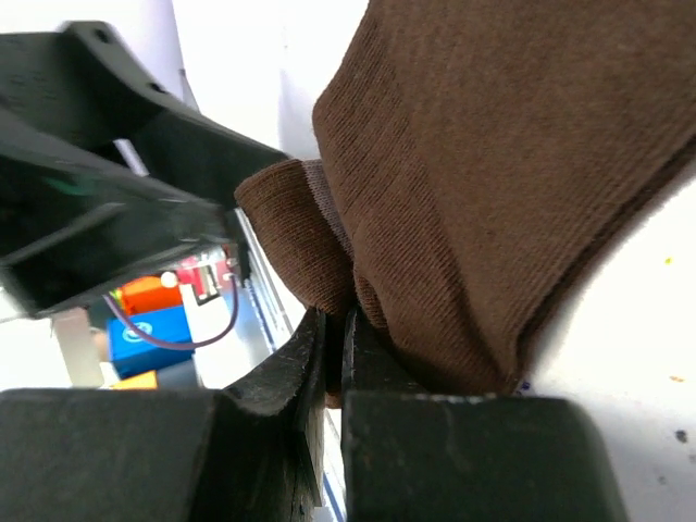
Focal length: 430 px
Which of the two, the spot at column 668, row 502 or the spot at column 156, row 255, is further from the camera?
the spot at column 156, row 255
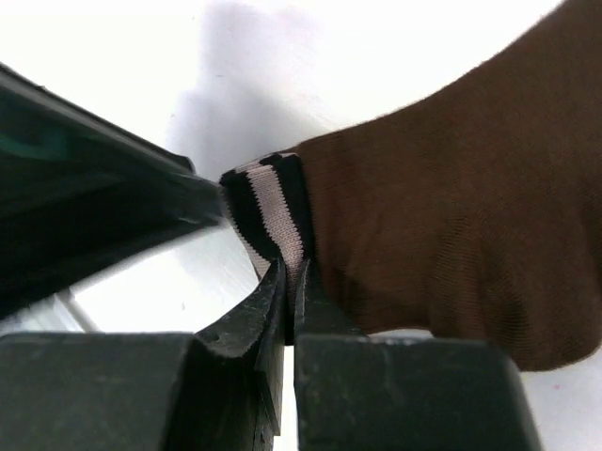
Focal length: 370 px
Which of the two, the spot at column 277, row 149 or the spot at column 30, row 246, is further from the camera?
the spot at column 277, row 149
